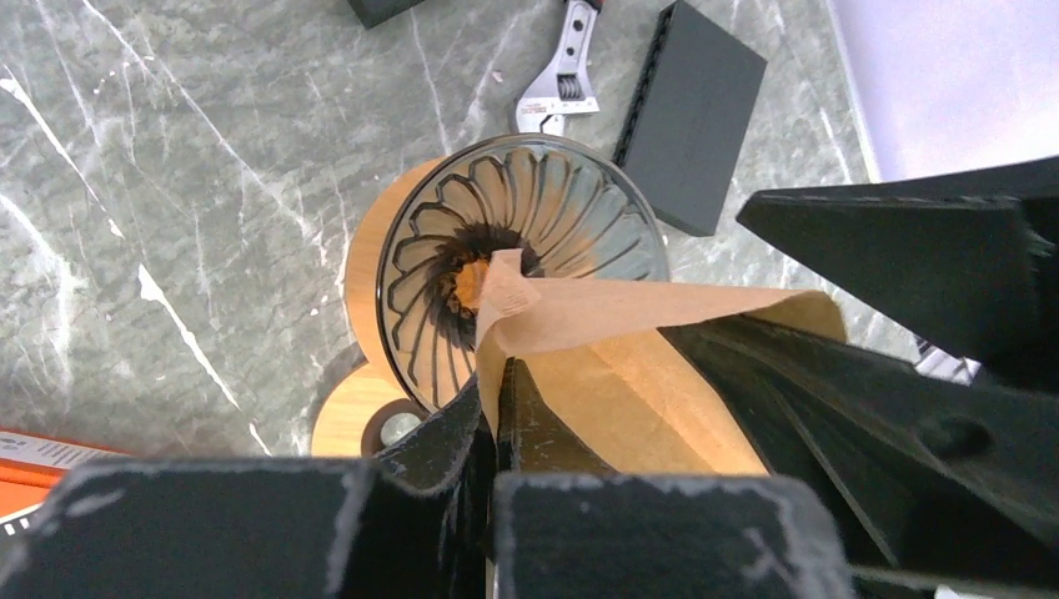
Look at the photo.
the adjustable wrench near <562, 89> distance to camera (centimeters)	39.3
